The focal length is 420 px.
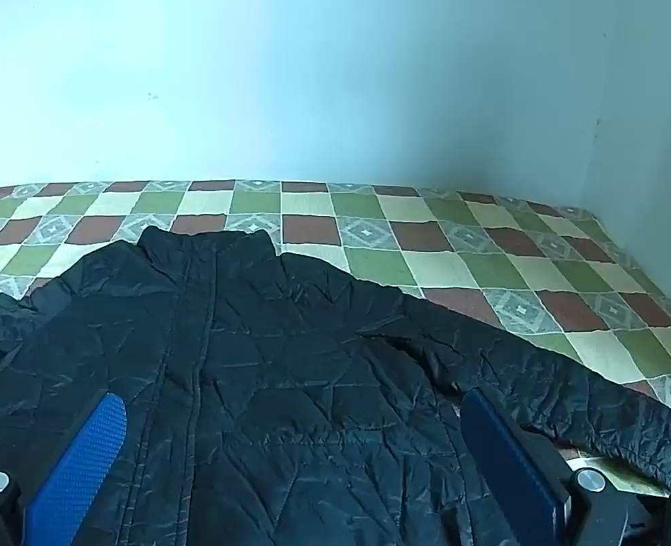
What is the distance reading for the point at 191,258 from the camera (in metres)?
0.570

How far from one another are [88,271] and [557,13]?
1.110 metres

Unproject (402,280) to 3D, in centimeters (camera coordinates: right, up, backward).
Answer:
(9.9, -1.1, -60.8)

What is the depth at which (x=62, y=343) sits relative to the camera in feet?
1.299

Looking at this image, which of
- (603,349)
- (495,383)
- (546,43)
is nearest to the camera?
(495,383)

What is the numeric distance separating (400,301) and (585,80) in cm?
82.4

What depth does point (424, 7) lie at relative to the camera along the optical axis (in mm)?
748

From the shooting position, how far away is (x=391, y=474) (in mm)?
301

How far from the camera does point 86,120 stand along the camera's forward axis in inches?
31.72

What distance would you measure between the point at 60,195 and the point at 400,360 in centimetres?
81.8

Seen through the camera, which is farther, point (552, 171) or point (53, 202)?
point (552, 171)

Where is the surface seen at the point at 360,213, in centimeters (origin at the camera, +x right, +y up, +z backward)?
(4.9, 11.4, -78.7)

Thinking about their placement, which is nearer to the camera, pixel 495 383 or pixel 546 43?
pixel 495 383

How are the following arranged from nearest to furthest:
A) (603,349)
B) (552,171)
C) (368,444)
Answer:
(368,444) < (603,349) < (552,171)

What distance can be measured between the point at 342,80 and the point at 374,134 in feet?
0.454

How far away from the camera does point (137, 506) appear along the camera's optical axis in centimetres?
24.3

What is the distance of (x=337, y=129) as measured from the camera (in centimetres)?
87.3

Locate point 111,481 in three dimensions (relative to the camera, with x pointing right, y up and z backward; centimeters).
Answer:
(-16.9, -16.2, -25.6)

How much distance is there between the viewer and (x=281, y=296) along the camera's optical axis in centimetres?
53.0

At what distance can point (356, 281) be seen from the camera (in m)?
0.562

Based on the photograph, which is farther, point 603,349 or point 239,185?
point 239,185

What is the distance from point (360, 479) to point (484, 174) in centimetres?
83.3

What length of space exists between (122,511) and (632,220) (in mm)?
1066
